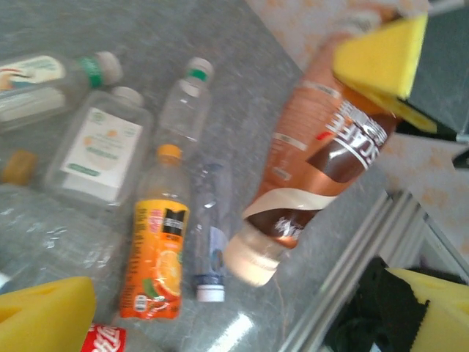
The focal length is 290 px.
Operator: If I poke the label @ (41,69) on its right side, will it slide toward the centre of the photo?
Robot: No
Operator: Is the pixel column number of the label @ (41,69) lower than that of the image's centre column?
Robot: Yes
